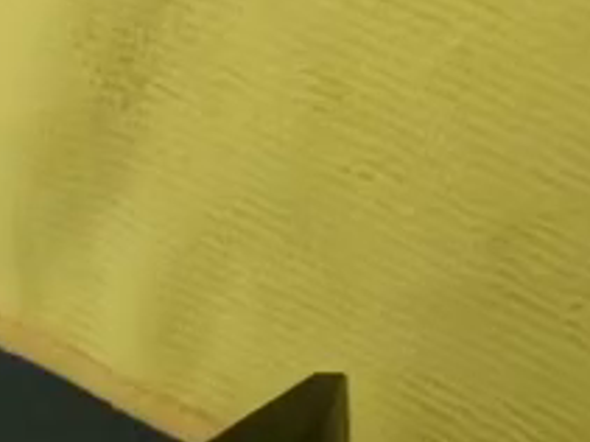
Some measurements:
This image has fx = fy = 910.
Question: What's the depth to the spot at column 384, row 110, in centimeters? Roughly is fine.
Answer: approximately 11 cm

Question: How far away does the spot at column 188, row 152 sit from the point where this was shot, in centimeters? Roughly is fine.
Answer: approximately 13 cm

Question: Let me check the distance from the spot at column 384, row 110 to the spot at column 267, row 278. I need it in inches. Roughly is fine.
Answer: approximately 1 in

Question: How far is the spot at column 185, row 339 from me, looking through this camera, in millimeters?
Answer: approximately 135 mm

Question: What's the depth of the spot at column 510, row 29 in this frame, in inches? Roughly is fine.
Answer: approximately 4 in

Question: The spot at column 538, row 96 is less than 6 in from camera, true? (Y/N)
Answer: Y

